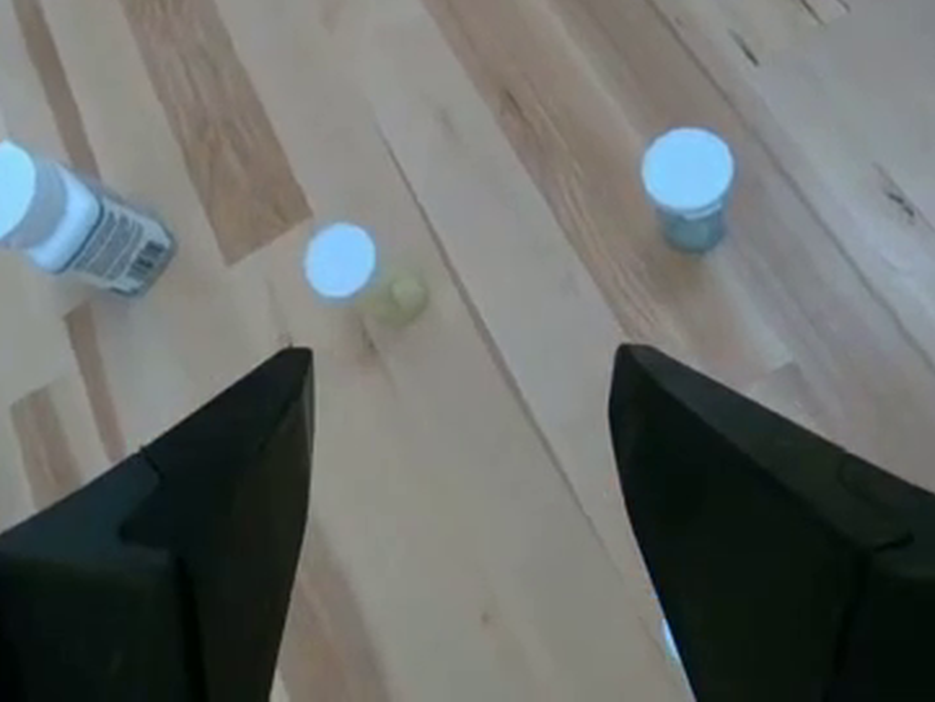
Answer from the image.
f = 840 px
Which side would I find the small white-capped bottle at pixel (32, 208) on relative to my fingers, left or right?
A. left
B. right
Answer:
A
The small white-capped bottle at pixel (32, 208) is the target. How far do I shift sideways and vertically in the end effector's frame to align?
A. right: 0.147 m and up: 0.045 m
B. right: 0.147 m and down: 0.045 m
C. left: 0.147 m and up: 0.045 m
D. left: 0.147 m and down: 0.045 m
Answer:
D
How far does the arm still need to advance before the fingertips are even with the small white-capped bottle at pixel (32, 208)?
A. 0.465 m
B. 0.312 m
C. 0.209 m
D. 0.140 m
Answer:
C
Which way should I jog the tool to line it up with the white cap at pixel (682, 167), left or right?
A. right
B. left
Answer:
A
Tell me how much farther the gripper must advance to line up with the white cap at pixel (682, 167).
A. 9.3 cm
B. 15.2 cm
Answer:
B
